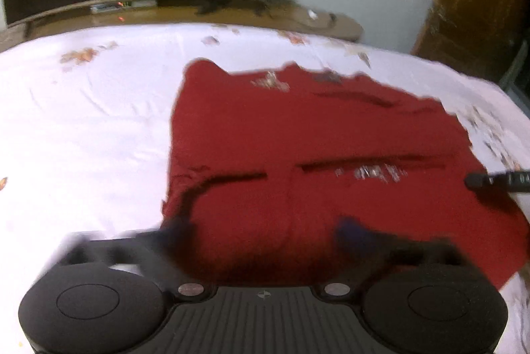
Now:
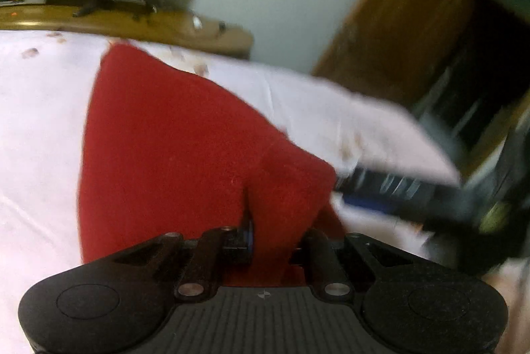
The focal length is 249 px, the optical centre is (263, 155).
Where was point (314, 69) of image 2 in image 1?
[414, 49]
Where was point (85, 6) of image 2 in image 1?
[203, 5]
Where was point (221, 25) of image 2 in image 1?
[332, 16]
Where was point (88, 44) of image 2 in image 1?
[260, 34]
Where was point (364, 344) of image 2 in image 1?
on the gripper
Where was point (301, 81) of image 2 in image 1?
[423, 62]
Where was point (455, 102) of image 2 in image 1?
out of view
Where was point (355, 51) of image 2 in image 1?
[446, 31]
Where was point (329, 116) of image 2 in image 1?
[451, 90]
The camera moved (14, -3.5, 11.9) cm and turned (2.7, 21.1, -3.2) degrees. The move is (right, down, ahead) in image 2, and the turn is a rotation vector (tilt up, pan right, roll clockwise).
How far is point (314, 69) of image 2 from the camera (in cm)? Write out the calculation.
In image 1: (414, 49)
Lens distortion: too large to triangulate
Estimated depth ≈ 127.7 cm
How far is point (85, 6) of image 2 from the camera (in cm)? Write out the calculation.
In image 1: (203, 5)
Lens distortion: too large to triangulate
Estimated depth ≈ 55.5 cm
